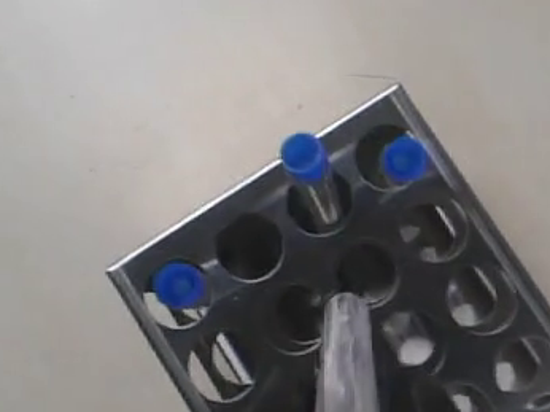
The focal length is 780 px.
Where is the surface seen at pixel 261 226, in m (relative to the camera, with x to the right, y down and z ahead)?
(-0.004, 0.006, 0.245)

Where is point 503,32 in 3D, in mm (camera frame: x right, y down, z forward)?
(97, -74, 328)

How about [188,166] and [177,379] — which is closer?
[177,379]

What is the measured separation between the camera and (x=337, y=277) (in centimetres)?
24.0

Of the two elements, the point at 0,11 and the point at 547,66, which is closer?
the point at 547,66

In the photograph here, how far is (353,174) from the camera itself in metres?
0.240

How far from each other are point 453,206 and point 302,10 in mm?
140

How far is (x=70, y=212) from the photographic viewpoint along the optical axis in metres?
0.341

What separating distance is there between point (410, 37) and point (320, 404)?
252mm

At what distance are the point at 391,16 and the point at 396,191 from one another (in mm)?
124

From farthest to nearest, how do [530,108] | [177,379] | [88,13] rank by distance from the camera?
[88,13] → [530,108] → [177,379]

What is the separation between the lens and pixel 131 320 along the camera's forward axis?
1.090 feet

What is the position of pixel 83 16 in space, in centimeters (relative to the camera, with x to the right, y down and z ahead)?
(-8.2, -8.1, 35.1)

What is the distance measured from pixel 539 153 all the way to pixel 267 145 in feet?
0.376

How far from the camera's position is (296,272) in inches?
9.43

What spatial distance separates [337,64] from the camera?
335 mm

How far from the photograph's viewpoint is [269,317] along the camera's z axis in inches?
9.46

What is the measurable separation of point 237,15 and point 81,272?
12.7cm

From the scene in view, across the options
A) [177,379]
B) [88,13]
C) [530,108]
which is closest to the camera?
[177,379]

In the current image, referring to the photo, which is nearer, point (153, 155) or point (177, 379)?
point (177, 379)

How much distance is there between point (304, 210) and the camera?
0.243 m

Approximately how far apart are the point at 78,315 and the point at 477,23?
208 mm

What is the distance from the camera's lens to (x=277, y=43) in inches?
13.35
